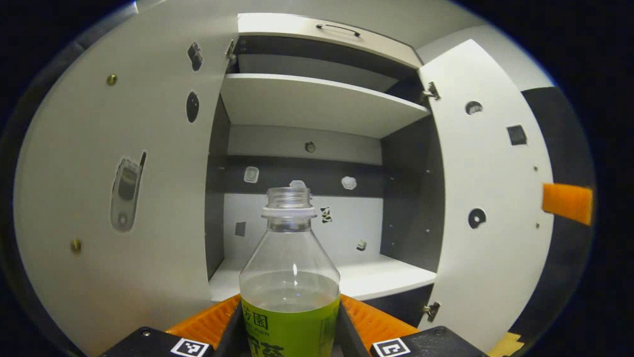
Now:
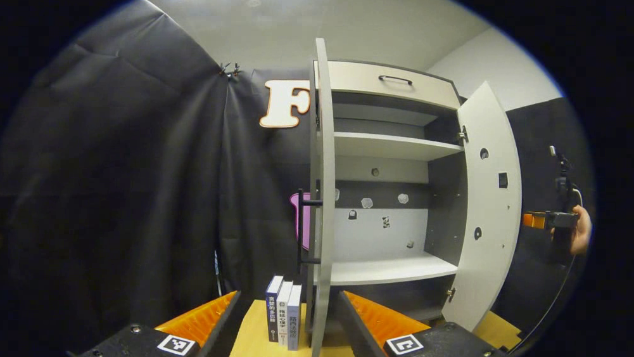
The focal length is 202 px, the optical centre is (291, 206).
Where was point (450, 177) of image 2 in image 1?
[412, 152]
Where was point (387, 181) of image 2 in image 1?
[326, 159]
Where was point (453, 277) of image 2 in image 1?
[430, 288]
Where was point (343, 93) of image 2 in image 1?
[262, 37]
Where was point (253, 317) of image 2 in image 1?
hidden
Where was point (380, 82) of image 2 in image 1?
[317, 30]
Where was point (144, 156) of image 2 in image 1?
out of view
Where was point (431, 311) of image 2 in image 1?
hidden
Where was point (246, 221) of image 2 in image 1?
hidden
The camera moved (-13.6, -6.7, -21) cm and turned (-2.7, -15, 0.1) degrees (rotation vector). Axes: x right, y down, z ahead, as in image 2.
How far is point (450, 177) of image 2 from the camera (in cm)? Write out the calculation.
Same point in image 1: (412, 152)
Lens distortion: too large to triangulate
Depth by eye: about 54.2 cm
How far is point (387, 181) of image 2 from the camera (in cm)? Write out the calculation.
Same point in image 1: (326, 159)
Lens distortion: too large to triangulate
Depth by eye: about 71.4 cm
